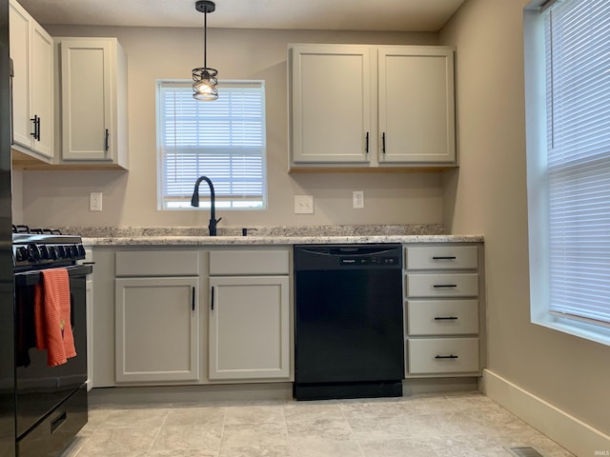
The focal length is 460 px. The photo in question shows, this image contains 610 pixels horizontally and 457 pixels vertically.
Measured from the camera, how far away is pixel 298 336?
2.48 meters

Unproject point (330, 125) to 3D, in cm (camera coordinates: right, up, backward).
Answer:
(16, 65, -287)

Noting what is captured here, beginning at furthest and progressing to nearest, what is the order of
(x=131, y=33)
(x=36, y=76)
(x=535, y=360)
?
(x=131, y=33), (x=36, y=76), (x=535, y=360)

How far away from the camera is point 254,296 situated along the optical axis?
8.15 ft

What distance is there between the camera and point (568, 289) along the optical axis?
1.98 meters

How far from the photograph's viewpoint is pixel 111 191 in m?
3.05

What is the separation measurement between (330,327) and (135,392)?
111 centimetres

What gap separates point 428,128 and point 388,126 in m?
0.26

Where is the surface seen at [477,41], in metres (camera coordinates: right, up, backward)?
(1.00, 1.08, -2.63)

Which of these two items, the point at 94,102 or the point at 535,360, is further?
the point at 94,102

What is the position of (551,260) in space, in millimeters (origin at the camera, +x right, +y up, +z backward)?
(1128, -146, -2096)

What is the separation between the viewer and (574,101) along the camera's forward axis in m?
1.93

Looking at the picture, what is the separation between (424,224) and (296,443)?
70.4 inches

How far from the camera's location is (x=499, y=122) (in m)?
2.39

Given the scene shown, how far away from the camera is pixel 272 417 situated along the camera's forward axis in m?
2.25

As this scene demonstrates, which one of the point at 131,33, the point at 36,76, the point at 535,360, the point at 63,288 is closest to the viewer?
the point at 63,288

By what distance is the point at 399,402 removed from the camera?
2459 millimetres

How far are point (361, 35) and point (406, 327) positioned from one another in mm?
2010

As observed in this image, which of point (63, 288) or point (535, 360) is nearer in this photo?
point (63, 288)

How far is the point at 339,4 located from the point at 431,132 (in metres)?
0.97

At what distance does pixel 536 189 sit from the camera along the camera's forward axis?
2129 millimetres

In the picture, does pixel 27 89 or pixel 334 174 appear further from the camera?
pixel 334 174

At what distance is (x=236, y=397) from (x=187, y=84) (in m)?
2.06
